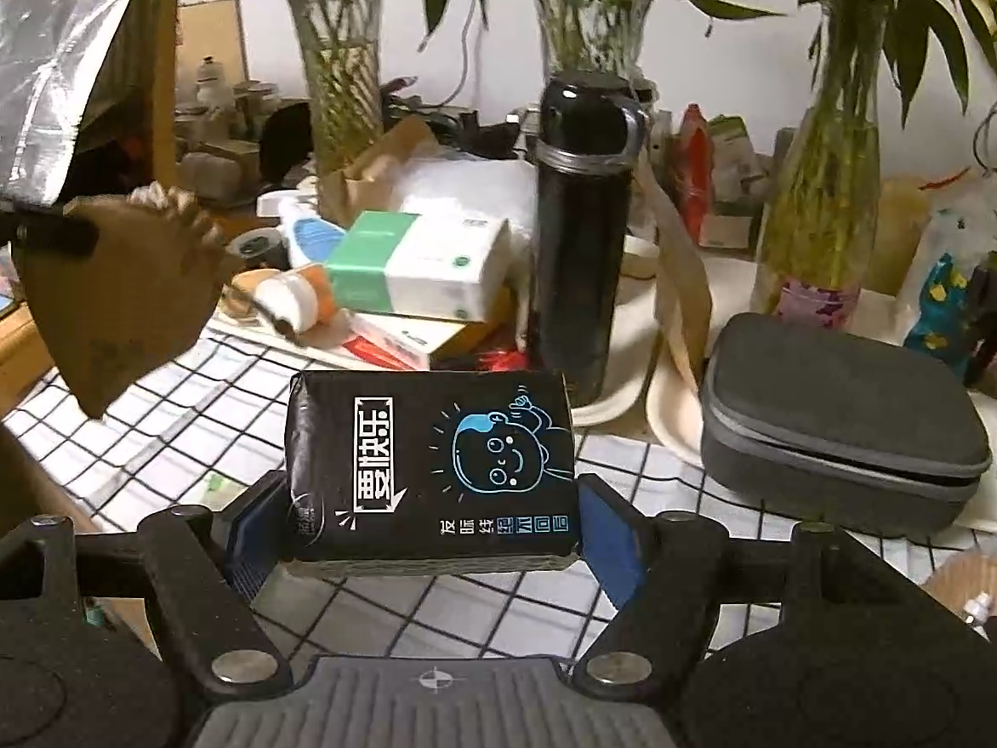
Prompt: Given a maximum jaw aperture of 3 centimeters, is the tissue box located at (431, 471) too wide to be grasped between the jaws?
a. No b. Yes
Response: b

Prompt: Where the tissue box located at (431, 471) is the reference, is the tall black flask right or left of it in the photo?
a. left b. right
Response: b

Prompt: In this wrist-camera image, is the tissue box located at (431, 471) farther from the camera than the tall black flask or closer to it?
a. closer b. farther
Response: a

